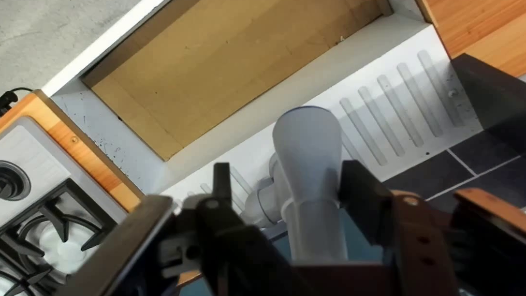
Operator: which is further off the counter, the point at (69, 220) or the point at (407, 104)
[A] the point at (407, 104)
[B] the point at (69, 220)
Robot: [B] the point at (69, 220)
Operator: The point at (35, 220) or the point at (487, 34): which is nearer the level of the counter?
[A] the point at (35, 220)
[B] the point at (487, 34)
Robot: [B] the point at (487, 34)
